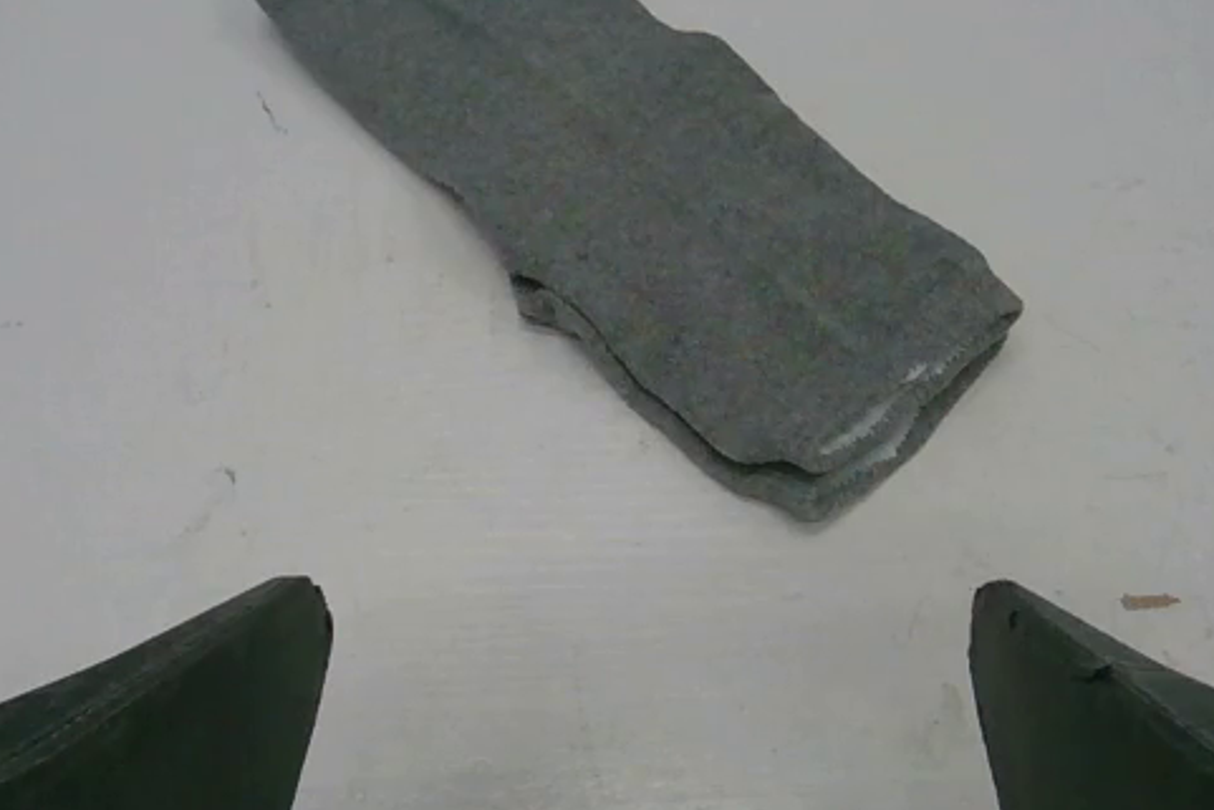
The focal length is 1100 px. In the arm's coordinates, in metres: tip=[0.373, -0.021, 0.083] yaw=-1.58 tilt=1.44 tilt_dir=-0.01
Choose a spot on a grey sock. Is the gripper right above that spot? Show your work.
Grey sock: at (627, 172)
Going straight down, the gripper lands at: (641, 765)
Gap right in the image: about -0.008 m
Gap up in the image: about 0.151 m
Image right, in the arm's axes = (cos(yaw), sin(yaw)) = (cos(-1.58), sin(-1.58)) = (-0.009, -1.000)
Image up, in the arm's axes = (-sin(yaw), cos(yaw)) = (1.000, -0.009)
Move = gap right * image right + gap up * image up = -0.008 * (-0.009, -1.000) + 0.151 * (1.000, -0.009) = (0.151, 0.007) m
Target = tip + move = (0.373, -0.021) + (0.151, 0.007) = (0.524, -0.014) m
Length of the move = sqrt(0.151^2 + 0.007^2) = 0.151 m
Lined up (within 0.02 m)? 0.151 >= 0.02, so no
